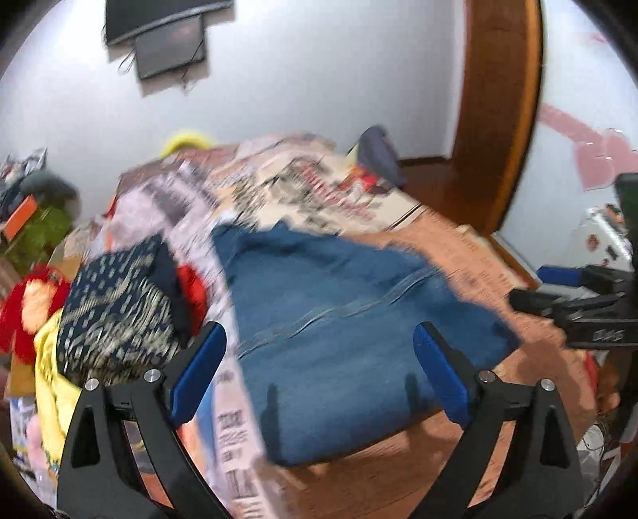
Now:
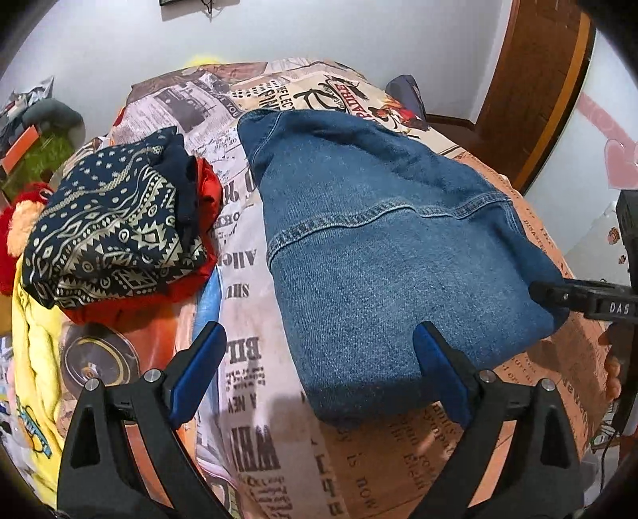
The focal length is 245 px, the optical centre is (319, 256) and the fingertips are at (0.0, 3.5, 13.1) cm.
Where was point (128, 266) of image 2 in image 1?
[142, 365]
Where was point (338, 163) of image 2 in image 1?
[283, 278]
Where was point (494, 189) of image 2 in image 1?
[423, 265]
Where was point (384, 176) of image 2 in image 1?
[322, 281]
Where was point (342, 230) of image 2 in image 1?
[282, 339]
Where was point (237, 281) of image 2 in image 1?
[223, 370]
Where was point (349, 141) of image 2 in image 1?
[293, 251]
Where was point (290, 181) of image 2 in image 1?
[248, 298]
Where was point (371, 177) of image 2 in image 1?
[309, 285]
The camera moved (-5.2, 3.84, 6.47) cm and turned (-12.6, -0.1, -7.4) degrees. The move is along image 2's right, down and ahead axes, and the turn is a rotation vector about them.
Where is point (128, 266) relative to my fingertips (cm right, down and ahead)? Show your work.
In image 1: (142, 365)
Lens distortion: too large to triangulate
Depth by eye ≈ 15.2 cm
Right of the camera ≈ -15.3 cm
Down from the camera ≈ 0.7 cm
Offset = (right, down, depth) - fingertips = (-15.3, 0.7, 15.2) - (0.0, 3.5, 13.1) = (-15.3, -2.8, 2.1) cm
Between the fingers? no
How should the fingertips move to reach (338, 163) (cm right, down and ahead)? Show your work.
In image 1: (283, 278)
Lens distortion: too large to triangulate
Depth by eye ≈ 19.4 cm
Right of the camera ≈ 1.6 cm
Down from the camera ≈ -7.8 cm
Offset = (right, down, depth) - fingertips = (1.6, -7.8, 19.4) - (0.0, 3.5, 13.1) = (1.6, -11.3, 6.3) cm
Between the fingers? no
